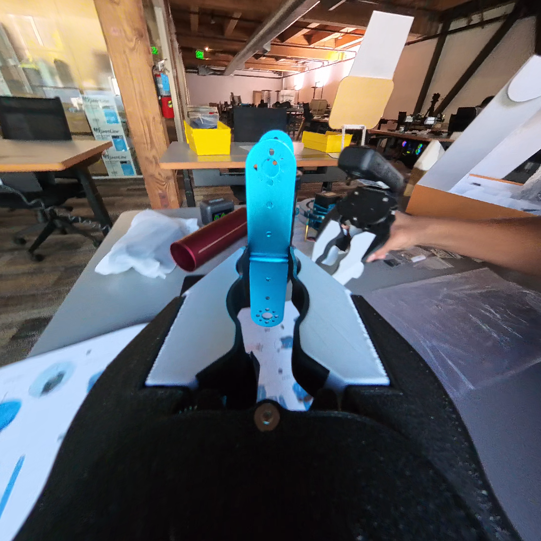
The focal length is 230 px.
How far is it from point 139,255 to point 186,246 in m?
0.07

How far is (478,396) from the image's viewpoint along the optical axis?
0.25 meters

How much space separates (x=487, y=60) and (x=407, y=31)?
6.59m

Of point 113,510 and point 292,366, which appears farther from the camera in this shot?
point 292,366

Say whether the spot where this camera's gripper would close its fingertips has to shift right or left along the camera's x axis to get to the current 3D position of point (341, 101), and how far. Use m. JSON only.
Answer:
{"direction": "right", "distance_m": 0.370}

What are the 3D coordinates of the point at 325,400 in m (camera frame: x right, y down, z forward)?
(0.014, 0.033, 0.058)

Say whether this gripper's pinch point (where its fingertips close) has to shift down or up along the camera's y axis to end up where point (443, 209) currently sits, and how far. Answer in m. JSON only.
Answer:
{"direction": "up", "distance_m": 0.149}

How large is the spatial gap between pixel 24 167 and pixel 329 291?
148.3cm

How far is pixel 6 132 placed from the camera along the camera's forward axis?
5.401ft

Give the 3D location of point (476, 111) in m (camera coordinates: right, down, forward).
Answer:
(3.081, -2.384, 3.402)

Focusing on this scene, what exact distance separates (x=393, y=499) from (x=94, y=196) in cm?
184.9

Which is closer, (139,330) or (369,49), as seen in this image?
(139,330)

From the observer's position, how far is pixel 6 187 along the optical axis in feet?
3.42

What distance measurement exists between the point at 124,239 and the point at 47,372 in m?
0.21

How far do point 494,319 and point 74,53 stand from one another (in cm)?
456.6

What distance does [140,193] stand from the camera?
9.761 feet

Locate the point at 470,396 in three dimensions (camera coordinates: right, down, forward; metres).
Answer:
(0.222, 0.140, 0.252)

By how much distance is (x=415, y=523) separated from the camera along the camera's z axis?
0.125 ft

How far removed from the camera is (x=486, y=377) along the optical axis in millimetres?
271

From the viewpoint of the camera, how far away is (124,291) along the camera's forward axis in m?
0.36

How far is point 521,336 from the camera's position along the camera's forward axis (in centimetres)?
32.2

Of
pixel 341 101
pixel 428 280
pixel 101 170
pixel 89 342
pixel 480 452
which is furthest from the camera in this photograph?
pixel 101 170

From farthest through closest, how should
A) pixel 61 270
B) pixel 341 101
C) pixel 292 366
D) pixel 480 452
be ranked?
pixel 61 270, pixel 341 101, pixel 480 452, pixel 292 366

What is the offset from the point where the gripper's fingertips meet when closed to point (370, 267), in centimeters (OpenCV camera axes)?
(19.7, 0.9, 29.7)

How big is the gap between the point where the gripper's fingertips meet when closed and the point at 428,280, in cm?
39.8

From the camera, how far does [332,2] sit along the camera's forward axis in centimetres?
371.2

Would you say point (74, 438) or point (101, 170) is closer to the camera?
point (74, 438)
